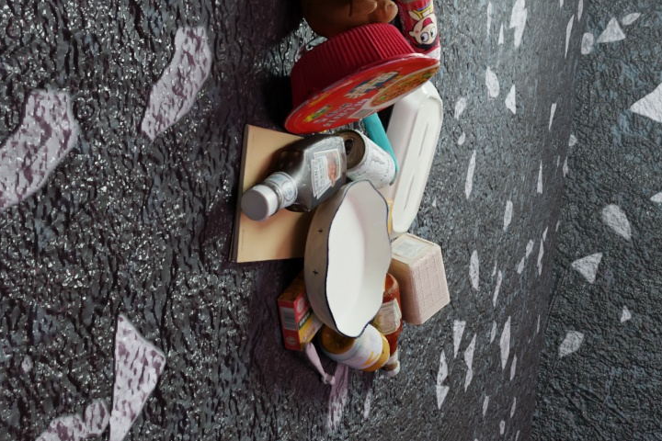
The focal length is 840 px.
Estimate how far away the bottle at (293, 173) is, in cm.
96.7
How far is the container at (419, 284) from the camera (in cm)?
135.2
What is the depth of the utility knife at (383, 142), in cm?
120.4
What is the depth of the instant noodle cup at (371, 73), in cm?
97.4
